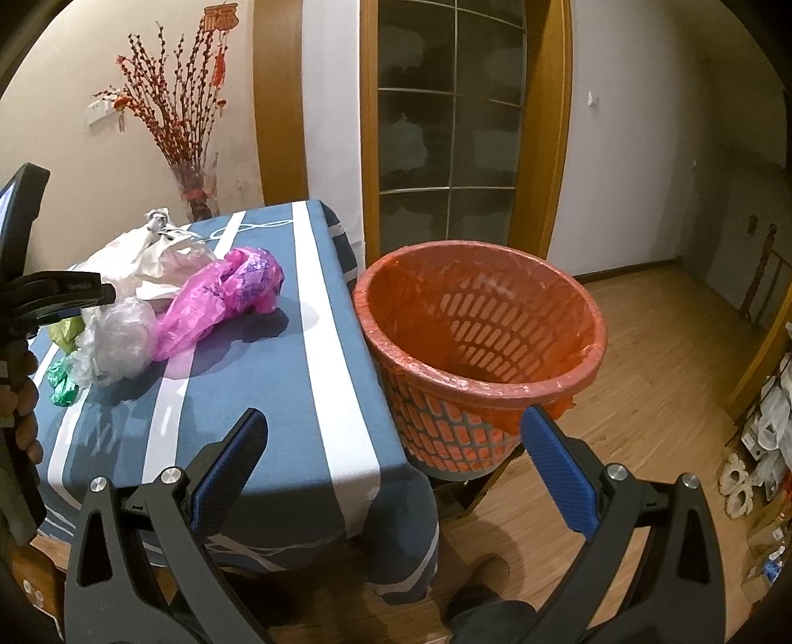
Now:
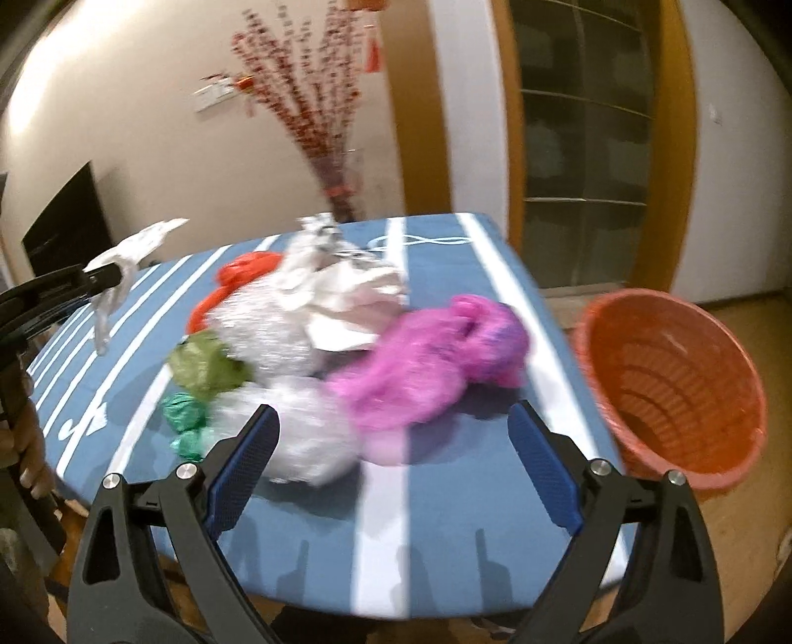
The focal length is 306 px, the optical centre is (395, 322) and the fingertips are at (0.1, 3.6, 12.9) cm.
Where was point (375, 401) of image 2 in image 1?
[170, 334]
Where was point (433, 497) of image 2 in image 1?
[201, 395]
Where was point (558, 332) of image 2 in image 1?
[336, 277]
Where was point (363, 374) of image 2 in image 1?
[165, 316]
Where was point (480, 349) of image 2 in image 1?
[235, 282]
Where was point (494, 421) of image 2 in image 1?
[257, 342]
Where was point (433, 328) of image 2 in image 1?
[209, 274]
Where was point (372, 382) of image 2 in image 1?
[168, 320]
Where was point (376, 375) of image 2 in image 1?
[170, 313]
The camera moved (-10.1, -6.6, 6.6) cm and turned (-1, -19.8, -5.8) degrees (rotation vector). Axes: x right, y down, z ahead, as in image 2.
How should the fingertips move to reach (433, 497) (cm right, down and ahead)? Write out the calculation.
Match in image 1: (201, 395)
Lens distortion: too large to triangulate
Depth by eye: about 16.6 cm
Right of the camera: about 2.4 cm
Down from the camera: about 10.8 cm
From the fingertips = (right, down, depth) - fingertips = (2.4, 10.8, 16.6) - (0.1, 3.6, 12.9) = (2.3, 7.2, 3.7) cm
Between the fingers? no
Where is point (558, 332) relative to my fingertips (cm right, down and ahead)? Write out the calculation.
Match in image 1: (336, 277)
Lens distortion: too large to triangulate
Depth by eye: about 26.8 cm
Right of the camera: about 15.9 cm
Down from the camera: about 1.0 cm
From the fingertips = (right, down, depth) - fingertips = (15.9, 1.0, 26.8) - (0.1, 3.6, 12.9) = (15.8, -2.6, 13.9) cm
Between the fingers? no
